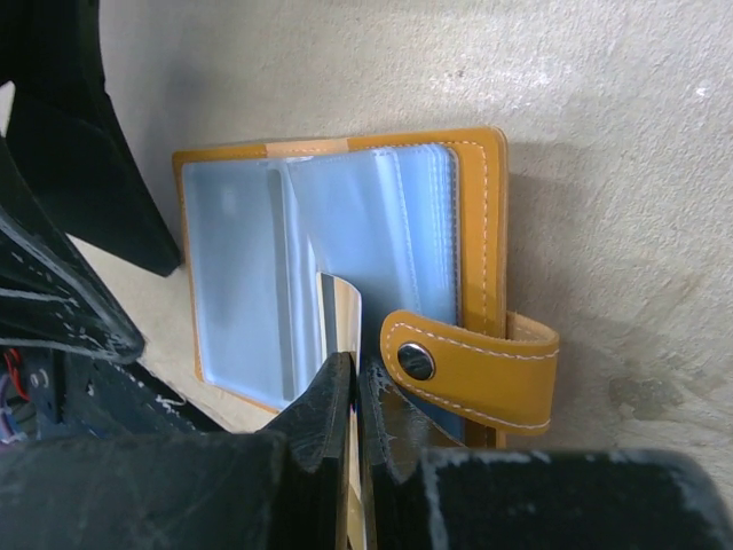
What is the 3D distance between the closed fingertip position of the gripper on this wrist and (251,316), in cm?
5.8

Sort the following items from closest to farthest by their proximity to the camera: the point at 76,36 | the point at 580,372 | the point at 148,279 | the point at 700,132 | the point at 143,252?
the point at 700,132, the point at 580,372, the point at 76,36, the point at 143,252, the point at 148,279

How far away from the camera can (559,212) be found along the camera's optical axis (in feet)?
0.409

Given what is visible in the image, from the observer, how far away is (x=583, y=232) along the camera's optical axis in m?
0.122

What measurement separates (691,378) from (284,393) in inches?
5.00

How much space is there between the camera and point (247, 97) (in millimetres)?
183

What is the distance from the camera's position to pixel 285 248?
0.554 feet

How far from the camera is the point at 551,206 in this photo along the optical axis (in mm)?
125

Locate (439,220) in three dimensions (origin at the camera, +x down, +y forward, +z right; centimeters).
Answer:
(-1.3, 12.0, 1.7)

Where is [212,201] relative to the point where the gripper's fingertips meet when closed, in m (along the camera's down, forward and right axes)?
(-0.056, 0.043, -0.056)

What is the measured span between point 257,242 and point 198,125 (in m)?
0.063

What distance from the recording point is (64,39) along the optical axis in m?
0.160

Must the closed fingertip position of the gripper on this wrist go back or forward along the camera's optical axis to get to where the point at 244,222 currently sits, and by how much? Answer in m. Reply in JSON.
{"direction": "forward", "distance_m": 0.034}

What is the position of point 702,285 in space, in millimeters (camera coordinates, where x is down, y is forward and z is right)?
(2, 109, 74)

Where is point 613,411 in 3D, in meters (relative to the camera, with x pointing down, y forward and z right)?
(0.035, 0.126, 0.063)

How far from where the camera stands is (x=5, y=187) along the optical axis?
133mm

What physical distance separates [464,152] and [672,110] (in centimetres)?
4.5

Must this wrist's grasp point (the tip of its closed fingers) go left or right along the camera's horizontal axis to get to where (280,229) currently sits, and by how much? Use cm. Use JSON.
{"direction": "left", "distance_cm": 2.7}

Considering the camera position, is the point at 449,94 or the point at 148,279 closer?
the point at 449,94

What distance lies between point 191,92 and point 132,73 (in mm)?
46

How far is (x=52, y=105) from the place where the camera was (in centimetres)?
17.1

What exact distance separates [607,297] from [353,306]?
6.7 cm

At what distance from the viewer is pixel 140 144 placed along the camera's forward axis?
0.232 meters

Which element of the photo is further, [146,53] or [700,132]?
[146,53]

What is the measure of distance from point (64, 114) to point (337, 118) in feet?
0.321

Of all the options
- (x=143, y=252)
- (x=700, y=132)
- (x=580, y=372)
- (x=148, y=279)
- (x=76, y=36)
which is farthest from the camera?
(x=148, y=279)

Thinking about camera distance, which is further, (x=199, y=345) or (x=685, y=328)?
(x=199, y=345)
